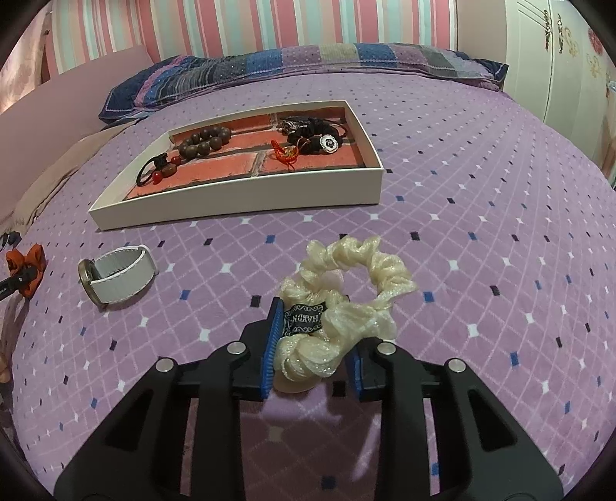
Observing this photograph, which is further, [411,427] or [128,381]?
[128,381]

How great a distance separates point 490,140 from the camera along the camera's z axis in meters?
0.287

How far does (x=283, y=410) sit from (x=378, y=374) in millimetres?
57

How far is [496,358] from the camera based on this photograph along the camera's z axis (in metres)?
0.091

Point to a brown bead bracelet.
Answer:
(205,140)

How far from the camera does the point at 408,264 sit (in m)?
0.146

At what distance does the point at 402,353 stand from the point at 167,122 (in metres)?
0.771

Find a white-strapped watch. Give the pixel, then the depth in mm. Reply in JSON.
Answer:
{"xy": [117, 276], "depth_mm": 128}

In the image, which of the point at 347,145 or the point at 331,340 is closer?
the point at 331,340

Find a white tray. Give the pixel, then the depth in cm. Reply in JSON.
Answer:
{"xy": [239, 202], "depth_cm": 19.2}

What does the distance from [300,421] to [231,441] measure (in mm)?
63

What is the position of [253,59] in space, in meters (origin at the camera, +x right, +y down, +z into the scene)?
(-0.241, -0.827, 0.802)

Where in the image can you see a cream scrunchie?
[346, 292]

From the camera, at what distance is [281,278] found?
149 mm

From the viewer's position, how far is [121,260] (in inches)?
6.42

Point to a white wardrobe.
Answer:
(569,58)

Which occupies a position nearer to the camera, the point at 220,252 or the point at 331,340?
the point at 331,340

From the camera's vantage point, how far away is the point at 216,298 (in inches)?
5.62

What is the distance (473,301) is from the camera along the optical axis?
0.120 meters

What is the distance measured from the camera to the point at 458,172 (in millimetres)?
223

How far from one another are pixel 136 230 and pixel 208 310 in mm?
150

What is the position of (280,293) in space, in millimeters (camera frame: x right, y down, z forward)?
(-13, 23, 112)
